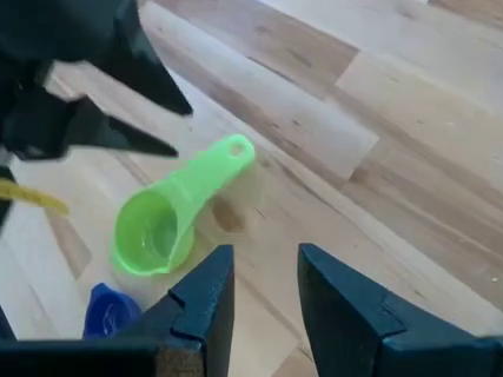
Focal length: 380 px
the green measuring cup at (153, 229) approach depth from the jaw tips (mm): 175
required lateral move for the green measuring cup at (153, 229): left
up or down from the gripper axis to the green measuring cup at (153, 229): down
